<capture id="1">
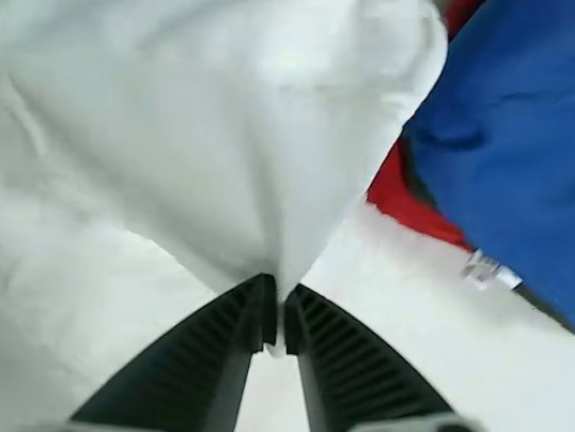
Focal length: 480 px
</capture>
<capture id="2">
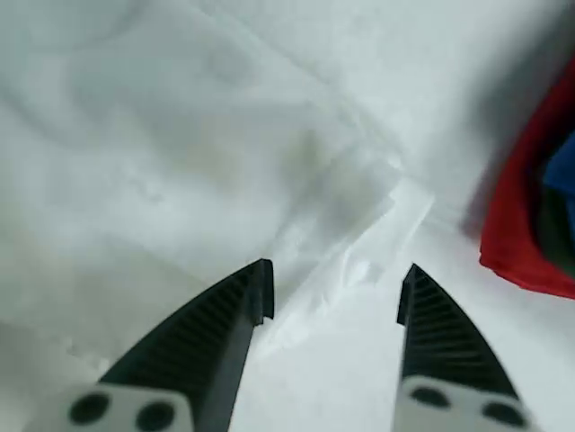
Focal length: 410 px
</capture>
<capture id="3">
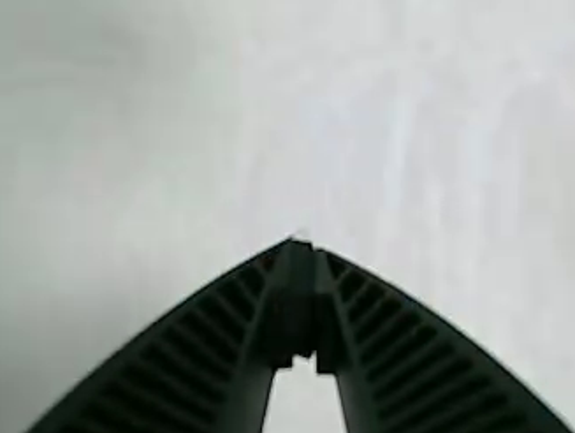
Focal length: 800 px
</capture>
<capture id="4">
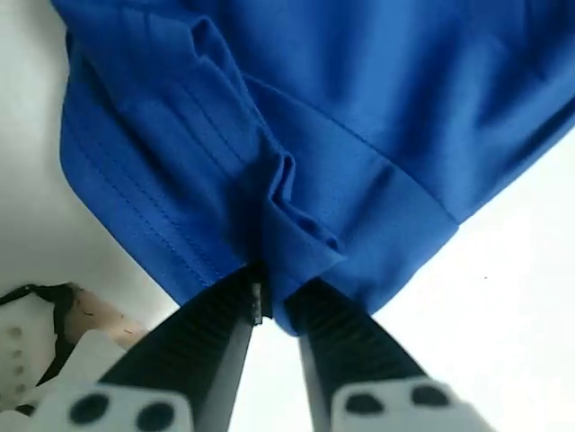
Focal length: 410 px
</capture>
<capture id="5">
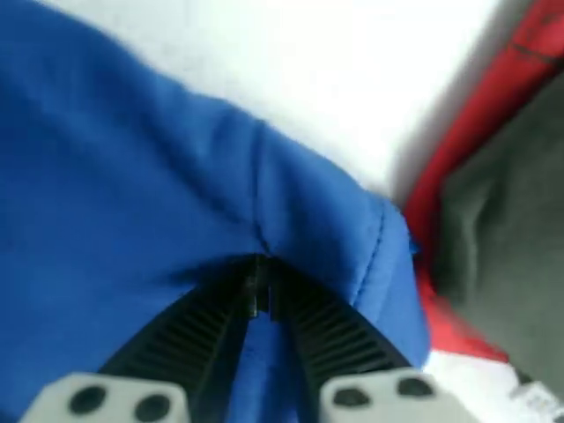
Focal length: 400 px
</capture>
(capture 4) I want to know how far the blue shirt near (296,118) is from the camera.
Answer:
It's 13.9 centimetres away.
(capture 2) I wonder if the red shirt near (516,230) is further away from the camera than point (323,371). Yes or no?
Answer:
no
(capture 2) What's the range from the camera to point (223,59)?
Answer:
Depth: 15.6 centimetres.
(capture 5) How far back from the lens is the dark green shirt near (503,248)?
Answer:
Approximately 10.1 centimetres.
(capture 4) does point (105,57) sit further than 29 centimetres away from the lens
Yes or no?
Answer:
no
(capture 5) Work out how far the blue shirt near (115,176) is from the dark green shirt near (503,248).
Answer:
Roughly 10.7 centimetres.
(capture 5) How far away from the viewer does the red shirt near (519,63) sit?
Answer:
Roughly 10.9 centimetres.
